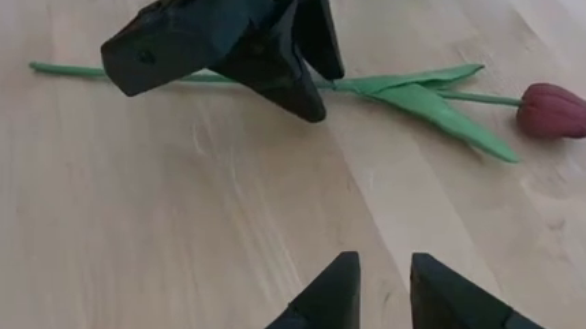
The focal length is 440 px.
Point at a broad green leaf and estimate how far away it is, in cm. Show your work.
Position in the image: (413, 98)
Edges: (389, 87), (507, 145)
Span in the image = √((507 − 389)² + (145 − 87)²) = 131 px
Actual span ≈ 7.9 cm
Distance from the camera = focal length × actual span / span in the image = 440 × 7.9 / 131 = 26.5 cm
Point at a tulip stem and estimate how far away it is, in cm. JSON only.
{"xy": [68, 71], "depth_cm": 25.3}
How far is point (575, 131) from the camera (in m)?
0.266
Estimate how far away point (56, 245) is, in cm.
20.4
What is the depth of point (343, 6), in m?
0.322
